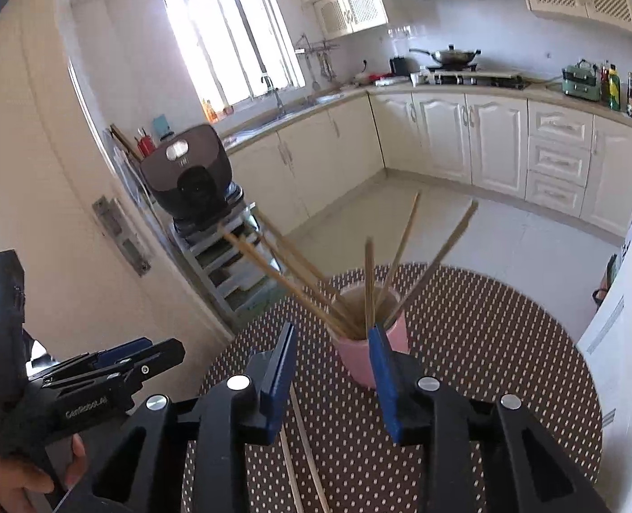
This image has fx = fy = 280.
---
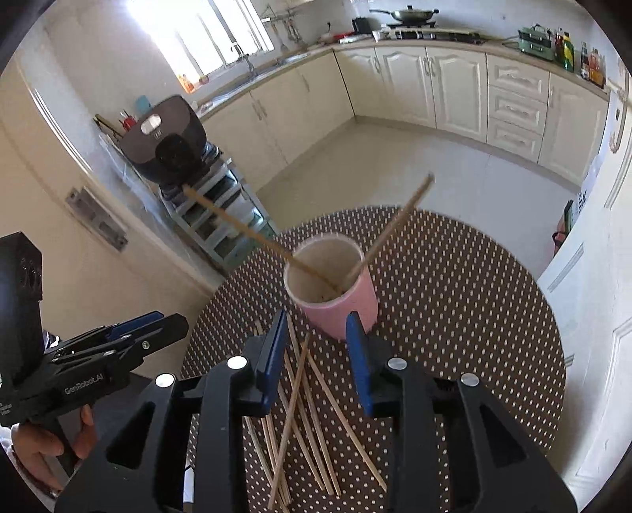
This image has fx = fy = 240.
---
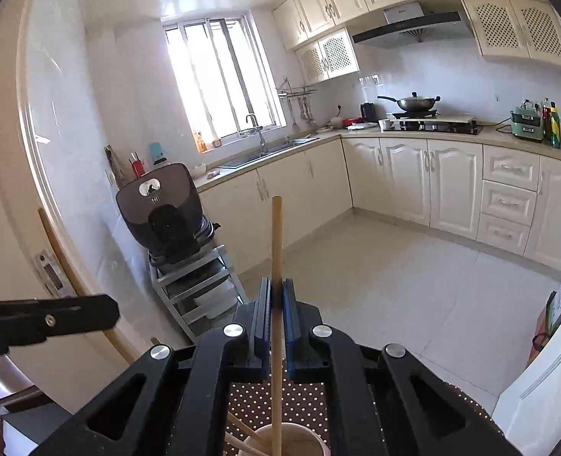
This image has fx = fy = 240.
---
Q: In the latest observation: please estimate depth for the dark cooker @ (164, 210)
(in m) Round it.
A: 0.7 meters.
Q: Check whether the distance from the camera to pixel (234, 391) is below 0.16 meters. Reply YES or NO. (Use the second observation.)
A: YES.
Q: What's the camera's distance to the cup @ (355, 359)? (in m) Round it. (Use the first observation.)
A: 0.3 meters.
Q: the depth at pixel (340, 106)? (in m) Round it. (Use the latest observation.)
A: 2.3 meters.
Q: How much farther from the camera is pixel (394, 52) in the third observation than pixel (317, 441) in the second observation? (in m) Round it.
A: 1.2 meters.
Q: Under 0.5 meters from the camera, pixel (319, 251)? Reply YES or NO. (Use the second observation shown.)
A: YES.
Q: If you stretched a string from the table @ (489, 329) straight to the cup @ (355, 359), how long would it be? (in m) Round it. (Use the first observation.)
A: 0.2 meters.
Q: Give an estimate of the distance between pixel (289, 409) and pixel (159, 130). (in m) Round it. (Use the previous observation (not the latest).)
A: 0.8 meters.
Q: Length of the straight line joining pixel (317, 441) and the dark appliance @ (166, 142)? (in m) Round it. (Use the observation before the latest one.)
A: 0.8 meters.
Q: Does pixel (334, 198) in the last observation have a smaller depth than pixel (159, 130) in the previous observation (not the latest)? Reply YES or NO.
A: NO.
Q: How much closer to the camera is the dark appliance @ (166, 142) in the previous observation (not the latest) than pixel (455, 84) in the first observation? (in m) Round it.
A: 0.8 meters.
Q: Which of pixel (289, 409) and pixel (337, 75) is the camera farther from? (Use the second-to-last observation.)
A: Pixel (337, 75).
